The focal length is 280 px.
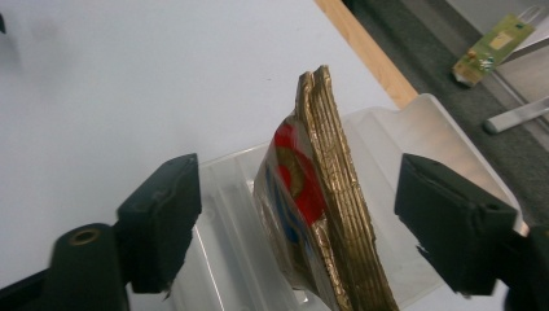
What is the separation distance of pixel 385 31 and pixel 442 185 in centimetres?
156.2

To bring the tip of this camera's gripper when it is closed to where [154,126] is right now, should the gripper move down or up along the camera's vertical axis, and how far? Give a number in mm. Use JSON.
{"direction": "up", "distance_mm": 37}

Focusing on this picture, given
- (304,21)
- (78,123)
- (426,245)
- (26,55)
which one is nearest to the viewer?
(426,245)

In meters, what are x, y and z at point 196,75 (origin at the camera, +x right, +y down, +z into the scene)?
(-0.092, -0.094, 0.332)

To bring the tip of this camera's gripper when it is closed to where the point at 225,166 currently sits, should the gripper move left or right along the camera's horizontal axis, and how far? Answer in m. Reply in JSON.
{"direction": "left", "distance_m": 0.046}

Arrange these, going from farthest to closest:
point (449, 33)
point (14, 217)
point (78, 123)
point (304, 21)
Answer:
point (449, 33) → point (304, 21) → point (78, 123) → point (14, 217)

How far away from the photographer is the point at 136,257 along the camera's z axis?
0.220 ft

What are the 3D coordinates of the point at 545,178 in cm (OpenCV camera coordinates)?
(111.8, 9.5, 115.1)

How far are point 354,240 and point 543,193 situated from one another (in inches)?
58.58

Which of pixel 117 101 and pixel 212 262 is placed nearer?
pixel 212 262

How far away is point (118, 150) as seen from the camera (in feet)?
0.918

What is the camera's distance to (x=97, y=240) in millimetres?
61

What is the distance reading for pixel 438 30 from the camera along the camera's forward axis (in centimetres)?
146.5

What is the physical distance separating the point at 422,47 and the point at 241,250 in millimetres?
1516

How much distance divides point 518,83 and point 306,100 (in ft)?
5.885

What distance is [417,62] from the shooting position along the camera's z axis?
1345 mm

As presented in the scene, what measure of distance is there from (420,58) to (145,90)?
4.609 feet

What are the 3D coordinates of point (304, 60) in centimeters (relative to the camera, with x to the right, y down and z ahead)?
(4.0, -12.3, 36.4)

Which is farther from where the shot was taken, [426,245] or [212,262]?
[212,262]

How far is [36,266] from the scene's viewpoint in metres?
0.229

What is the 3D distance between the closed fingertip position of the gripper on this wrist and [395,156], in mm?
186

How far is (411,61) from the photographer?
1.342 m

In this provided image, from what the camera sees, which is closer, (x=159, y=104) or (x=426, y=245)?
(x=426, y=245)

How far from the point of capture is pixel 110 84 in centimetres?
31.2

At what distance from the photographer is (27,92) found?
0.295 meters

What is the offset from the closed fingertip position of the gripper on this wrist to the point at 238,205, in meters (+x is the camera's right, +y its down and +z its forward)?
(-0.042, 0.041, 0.154)

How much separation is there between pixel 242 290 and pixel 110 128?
0.207m
